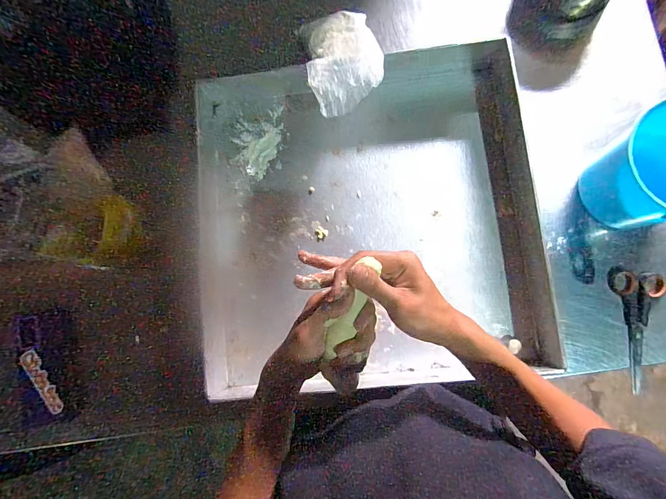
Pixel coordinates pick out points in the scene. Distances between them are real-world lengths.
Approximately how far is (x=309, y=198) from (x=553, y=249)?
1.183 feet

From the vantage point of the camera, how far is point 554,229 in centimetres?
49.0

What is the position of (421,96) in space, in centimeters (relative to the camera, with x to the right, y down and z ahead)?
(13.1, -22.6, 52.0)

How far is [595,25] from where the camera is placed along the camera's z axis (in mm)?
521

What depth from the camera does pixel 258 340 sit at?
1.703 feet

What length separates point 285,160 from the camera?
553 mm

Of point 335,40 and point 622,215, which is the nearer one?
point 622,215

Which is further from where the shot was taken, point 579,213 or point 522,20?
point 522,20

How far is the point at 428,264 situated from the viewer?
506 millimetres

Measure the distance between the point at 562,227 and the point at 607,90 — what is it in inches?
8.50

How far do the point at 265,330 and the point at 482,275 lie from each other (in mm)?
326

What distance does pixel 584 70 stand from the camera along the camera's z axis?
20.37 inches

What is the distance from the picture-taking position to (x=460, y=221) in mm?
506

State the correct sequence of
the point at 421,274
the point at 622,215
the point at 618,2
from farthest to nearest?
the point at 618,2 > the point at 622,215 > the point at 421,274

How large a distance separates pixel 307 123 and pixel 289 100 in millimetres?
46

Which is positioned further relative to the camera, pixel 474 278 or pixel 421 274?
pixel 474 278

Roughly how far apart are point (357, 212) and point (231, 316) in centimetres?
24.4

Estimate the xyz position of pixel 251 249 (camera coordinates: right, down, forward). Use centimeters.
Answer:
(-12.4, 0.0, 53.7)

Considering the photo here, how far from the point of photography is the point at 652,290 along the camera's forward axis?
0.460 meters

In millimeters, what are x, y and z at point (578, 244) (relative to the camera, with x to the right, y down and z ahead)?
(347, -7, 487)

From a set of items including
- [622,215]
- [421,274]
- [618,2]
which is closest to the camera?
[421,274]

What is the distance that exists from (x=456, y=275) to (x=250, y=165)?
0.353 m

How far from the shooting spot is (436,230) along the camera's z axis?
510mm
